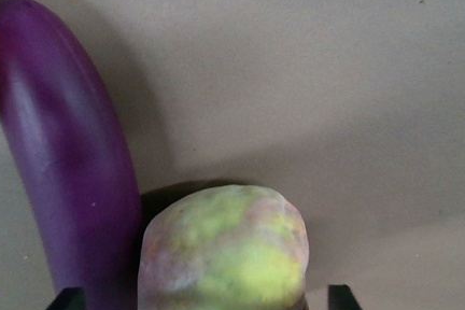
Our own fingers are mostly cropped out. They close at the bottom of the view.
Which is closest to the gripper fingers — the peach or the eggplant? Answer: the peach
